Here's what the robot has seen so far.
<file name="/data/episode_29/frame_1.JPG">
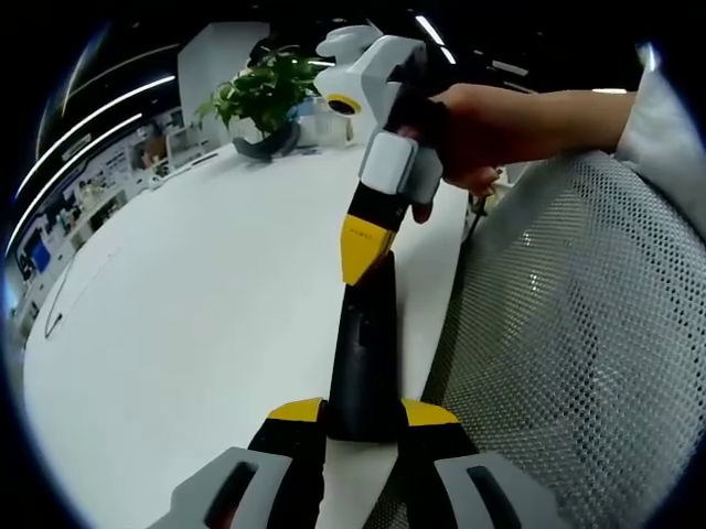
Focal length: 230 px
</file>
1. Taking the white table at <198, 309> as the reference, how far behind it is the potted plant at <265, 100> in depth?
246 mm
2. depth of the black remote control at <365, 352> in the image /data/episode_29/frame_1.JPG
125 mm
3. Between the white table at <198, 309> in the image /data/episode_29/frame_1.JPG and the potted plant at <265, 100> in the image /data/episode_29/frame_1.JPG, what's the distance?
564 mm
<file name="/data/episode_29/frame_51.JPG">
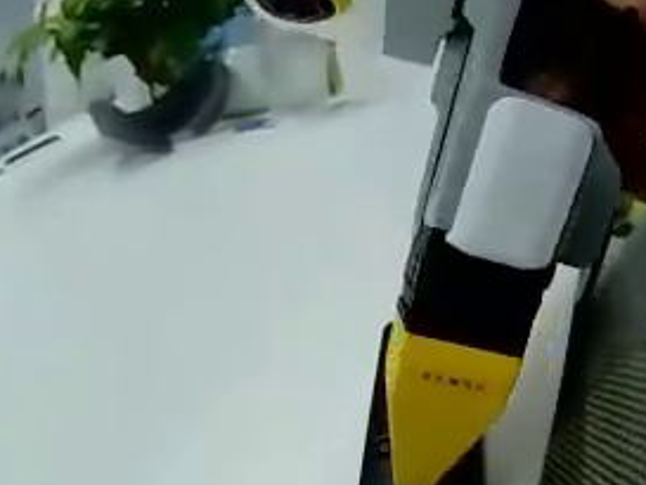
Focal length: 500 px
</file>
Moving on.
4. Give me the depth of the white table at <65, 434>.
187 mm
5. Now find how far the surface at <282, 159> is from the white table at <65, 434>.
308 mm
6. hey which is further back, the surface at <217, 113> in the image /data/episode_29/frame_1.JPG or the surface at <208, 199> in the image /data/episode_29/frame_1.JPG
the surface at <217, 113> in the image /data/episode_29/frame_1.JPG
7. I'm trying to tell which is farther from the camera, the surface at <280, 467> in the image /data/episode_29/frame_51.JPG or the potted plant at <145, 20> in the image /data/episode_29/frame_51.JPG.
the potted plant at <145, 20> in the image /data/episode_29/frame_51.JPG
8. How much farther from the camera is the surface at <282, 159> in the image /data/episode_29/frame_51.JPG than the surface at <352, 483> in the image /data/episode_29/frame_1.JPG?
356 mm
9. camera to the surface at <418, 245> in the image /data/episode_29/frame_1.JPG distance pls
226 mm
